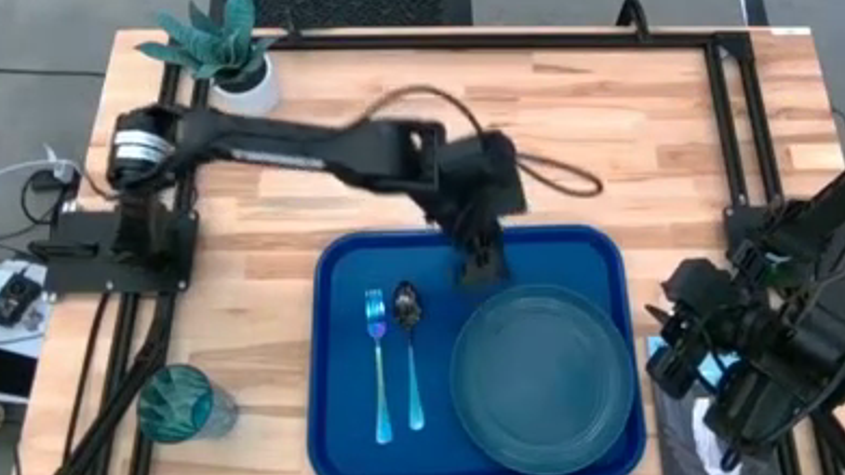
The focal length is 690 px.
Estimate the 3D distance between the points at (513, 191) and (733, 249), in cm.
24.4
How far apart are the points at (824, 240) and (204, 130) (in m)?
0.749
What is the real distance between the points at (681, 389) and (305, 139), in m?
0.457
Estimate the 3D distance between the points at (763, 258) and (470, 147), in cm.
33.6
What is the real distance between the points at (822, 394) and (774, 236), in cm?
35.0
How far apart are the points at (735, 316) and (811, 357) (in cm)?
11.4
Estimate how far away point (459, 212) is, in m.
0.795
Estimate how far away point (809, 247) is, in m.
0.871
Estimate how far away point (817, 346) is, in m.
0.551
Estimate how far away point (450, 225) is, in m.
0.804
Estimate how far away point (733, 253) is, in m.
0.724
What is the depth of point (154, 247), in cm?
90.4
